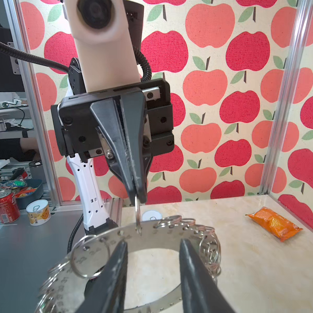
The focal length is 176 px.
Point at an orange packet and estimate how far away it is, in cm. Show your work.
Pixel: (273, 223)
Opposite edges: (268, 231), (279, 214)
Span in pixels = √((279 - 268)² + (231 - 214)²) = 20 px
Real span ≈ 7.4 cm
Distance = focal length × real span / span in pixels = 176 × 7.4 / 20 = 65.1 cm
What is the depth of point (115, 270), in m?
0.070
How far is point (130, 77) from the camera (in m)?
0.165
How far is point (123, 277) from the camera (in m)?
0.080
